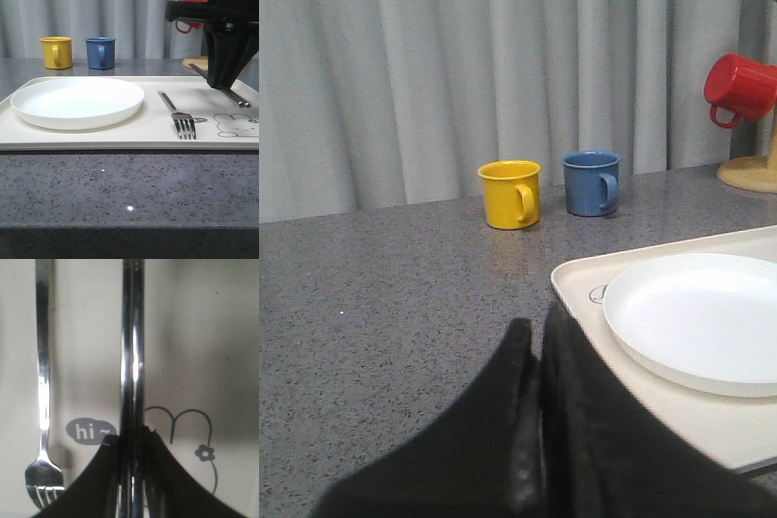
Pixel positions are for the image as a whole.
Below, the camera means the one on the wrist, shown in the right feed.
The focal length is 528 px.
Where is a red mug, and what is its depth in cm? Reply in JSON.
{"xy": [739, 90], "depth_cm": 67.3}
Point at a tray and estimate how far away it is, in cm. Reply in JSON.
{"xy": [720, 433], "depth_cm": 31.7}
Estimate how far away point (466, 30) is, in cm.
70.9
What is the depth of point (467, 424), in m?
0.071
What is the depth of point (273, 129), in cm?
66.9
